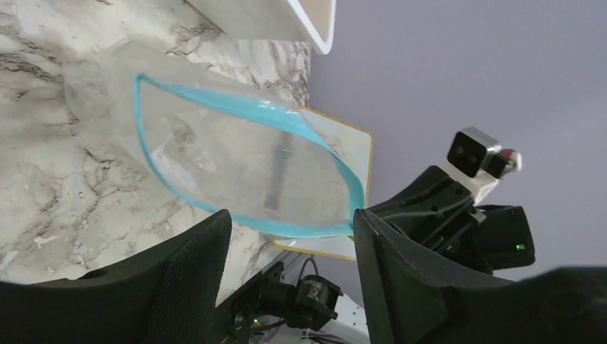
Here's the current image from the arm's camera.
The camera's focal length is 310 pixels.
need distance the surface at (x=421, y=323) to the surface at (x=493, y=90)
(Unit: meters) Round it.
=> 0.77
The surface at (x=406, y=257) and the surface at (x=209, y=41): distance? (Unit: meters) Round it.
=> 0.41
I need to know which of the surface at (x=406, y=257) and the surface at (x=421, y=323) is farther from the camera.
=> surface at (x=406, y=257)
